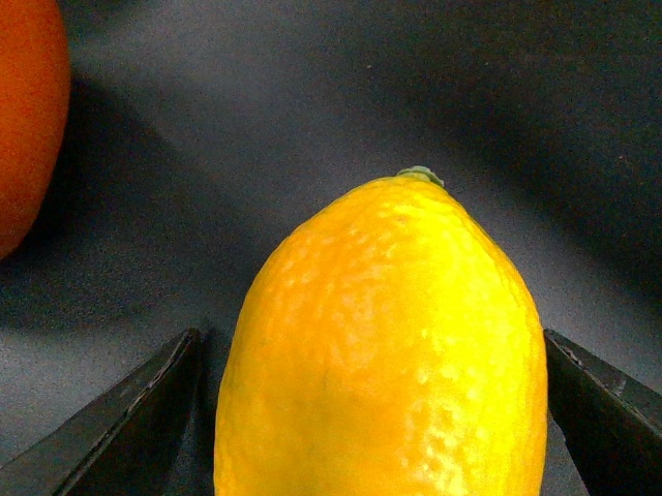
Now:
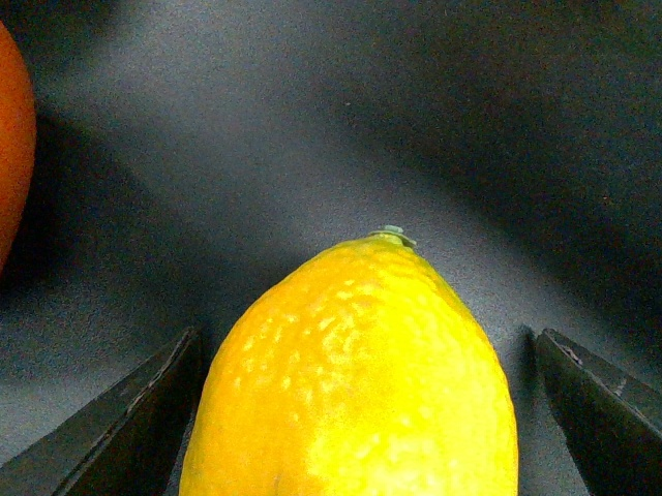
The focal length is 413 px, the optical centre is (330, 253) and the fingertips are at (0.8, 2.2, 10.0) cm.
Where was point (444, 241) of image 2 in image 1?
[468, 202]
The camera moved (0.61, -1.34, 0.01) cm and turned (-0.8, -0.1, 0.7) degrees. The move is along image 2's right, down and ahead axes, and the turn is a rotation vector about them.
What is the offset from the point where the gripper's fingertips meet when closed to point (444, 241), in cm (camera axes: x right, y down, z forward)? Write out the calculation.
Match in image 1: (468, 202)
Lens distortion: small
Without the rotation = (468, 202) rotated by (0.8, 0.1, -0.7) degrees = (468, 194)
Parallax in y = 194 - 241 = -47 px
Pixels from centre = 194 - 253 = -59 px
Depth = (focal length * move down - pixels from centre * move ahead) / parallax = (413 * (-1.34) - (-59) * 0.01) / (-47) = (-553.42 - (-0.59)) / (-47) = -552.83 / (-47) = 11.8 cm
Right of the camera = (x - centre x) * depth / focal length = (444 - 330) * 11.8 / 413 = 3.3 cm
Down from the camera = (y - centre y) * depth / focal length = (241 - 253) * 11.8 / 413 = -0.3 cm
Offset = (right, down, depth) - fingertips = (3.3, -0.3, 11.8) - (0.8, 2.2, 10.0) = (2.5, -2.5, 1.8) cm
Would closing now pinch that exact spot? no
